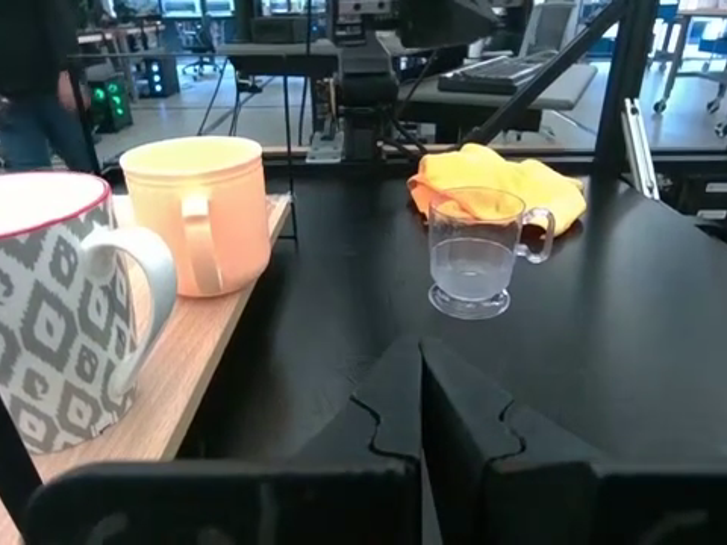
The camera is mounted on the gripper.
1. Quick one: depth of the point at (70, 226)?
16.4 cm
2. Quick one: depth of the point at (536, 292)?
41.8 cm
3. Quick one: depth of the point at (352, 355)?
34.5 cm
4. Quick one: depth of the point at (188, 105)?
482.9 cm
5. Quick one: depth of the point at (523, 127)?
88.2 cm
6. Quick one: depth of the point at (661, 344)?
34.8 cm
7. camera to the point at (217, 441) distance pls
27.7 cm
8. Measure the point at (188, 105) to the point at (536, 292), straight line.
506.2 cm
